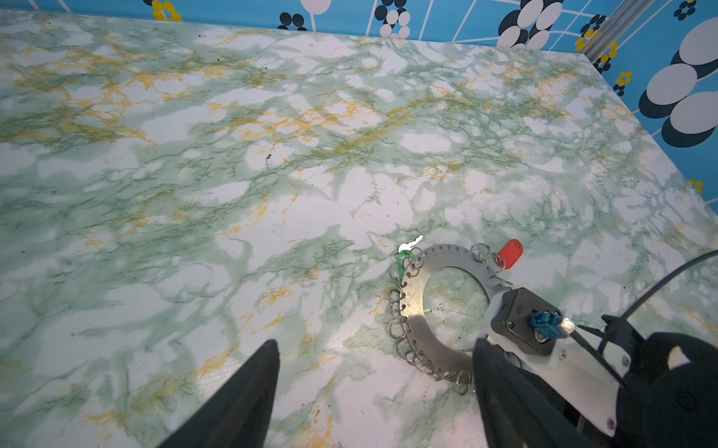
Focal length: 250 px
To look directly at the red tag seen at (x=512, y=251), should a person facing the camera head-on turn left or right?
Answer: Left.
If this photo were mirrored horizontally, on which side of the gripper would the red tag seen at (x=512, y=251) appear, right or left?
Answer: Left.
